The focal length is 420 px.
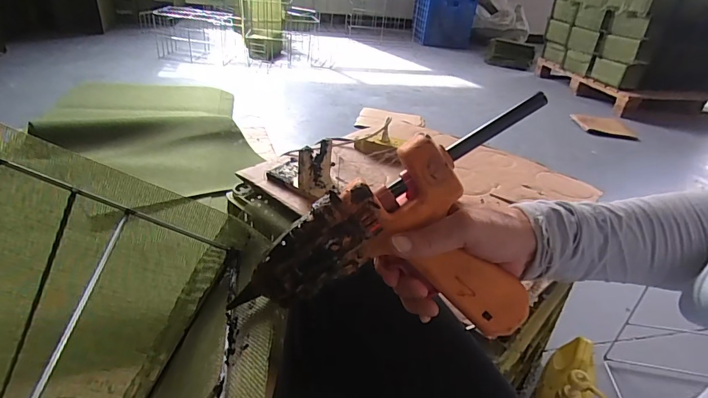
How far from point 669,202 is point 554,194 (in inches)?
20.69

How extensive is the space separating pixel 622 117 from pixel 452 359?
8.212 ft

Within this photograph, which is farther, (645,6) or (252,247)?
(645,6)

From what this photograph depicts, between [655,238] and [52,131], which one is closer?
[655,238]

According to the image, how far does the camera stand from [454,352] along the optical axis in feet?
1.52

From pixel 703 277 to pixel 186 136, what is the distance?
5.096ft

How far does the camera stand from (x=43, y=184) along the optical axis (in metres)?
0.32

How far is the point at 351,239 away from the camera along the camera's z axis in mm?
285

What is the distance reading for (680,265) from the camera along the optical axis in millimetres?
330

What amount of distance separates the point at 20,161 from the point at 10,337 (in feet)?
0.62

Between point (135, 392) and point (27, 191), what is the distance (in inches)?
9.90

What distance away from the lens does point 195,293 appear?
1.290 ft

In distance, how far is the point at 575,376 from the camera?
59.9 cm

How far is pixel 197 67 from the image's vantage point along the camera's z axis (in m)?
2.48

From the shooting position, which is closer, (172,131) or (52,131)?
(52,131)

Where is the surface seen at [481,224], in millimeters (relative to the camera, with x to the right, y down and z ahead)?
(86, 17, 286)

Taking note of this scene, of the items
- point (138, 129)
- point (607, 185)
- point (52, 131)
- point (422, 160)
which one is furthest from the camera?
point (607, 185)

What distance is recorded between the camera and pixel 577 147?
2019mm

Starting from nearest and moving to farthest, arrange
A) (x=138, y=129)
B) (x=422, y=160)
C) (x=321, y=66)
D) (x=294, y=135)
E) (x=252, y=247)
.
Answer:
1. (x=422, y=160)
2. (x=252, y=247)
3. (x=138, y=129)
4. (x=294, y=135)
5. (x=321, y=66)

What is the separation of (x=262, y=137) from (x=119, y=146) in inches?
21.19

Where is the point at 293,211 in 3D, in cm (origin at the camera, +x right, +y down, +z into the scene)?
(-10.5, 2.2, 73.2)

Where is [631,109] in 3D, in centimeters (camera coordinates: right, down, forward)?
(159.3, -51.3, 241.7)

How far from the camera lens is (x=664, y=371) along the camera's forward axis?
0.91m
